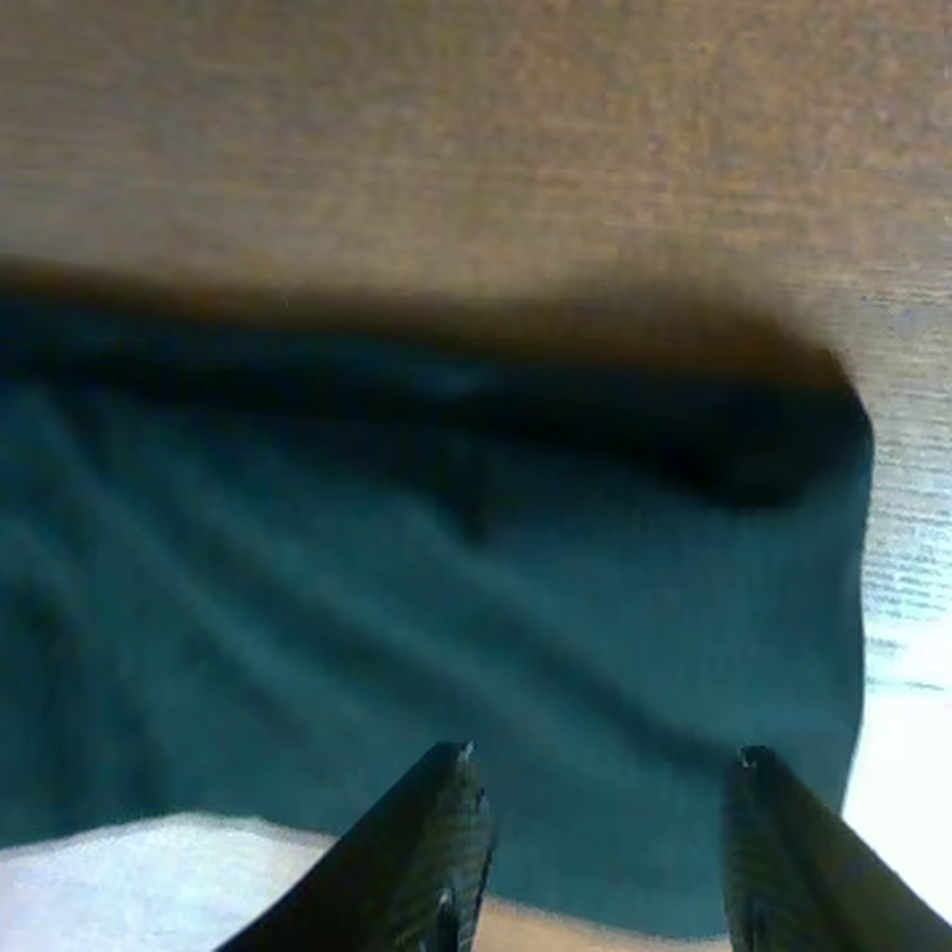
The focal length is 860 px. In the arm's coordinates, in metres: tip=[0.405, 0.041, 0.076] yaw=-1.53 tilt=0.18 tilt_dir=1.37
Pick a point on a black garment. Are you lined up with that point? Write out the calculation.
Black garment: at (249, 556)
Spot straight below the gripper: (663, 533)
Offset right in the image ~ -0.085 m
Offset up in the image ~ -0.014 m
Image right, in the arm's axes = (cos(yaw), sin(yaw)) = (cos(-1.53), sin(-1.53)) = (0.041, -0.999)
Image up, in the arm's axes = (-sin(yaw), cos(yaw)) = (0.999, 0.041)
Move = offset right * image right + offset up * image up = -0.085 * (0.041, -0.999) + (-0.014) * (0.999, 0.041) = (-0.017, 0.084) m
Target = tip + move = (0.405, 0.041) + (-0.017, 0.084) = (0.388, 0.125) m
Length of the move = sqrt((-0.017)**2 + 0.084**2) = 0.086 m
Lined up (within 0.02 m)? 0.086 >= 0.02, so no
